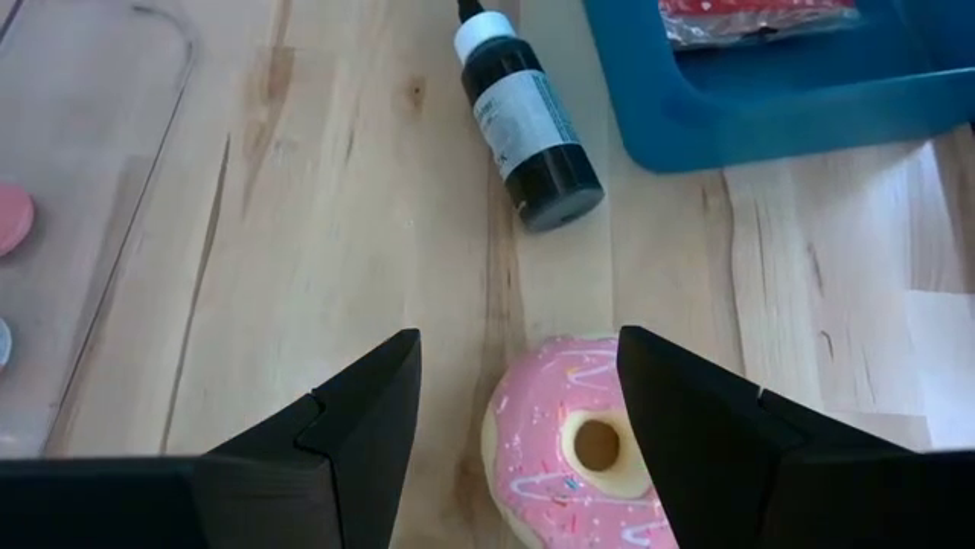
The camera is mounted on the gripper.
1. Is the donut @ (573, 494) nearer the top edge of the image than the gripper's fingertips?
Nope.
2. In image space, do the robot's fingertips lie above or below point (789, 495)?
The robot's fingertips appear above point (789, 495) in the image.
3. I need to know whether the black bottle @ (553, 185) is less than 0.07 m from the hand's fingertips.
nope
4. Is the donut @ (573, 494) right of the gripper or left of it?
Hmm, right.
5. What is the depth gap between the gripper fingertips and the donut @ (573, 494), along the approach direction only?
0.030 m forward.
